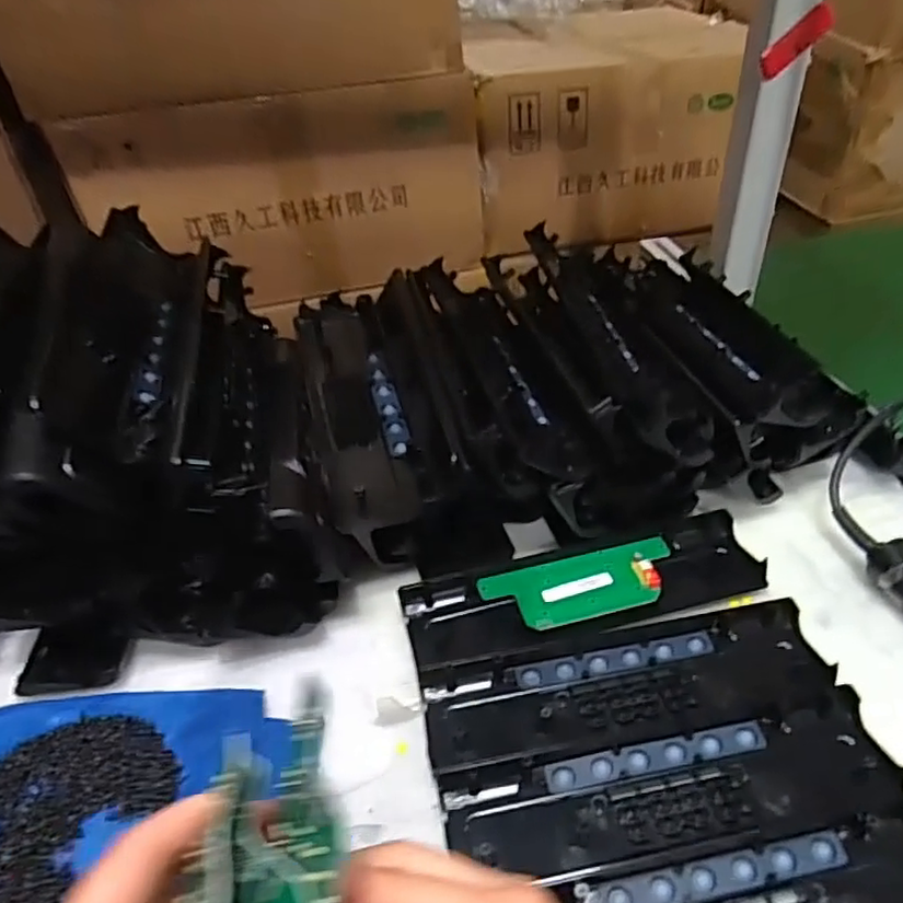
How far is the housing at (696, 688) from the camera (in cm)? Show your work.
Opposite edges: (425, 725), (815, 651)
True size ≈ 24.5 cm
Size in pixels = √((815 - 425)² + (725 - 651)²) = 397 px
Focal length ≈ 690 px
Depth = focal length × true size / size in pixels = 690 × 24.5 / 397 = 42.6 cm
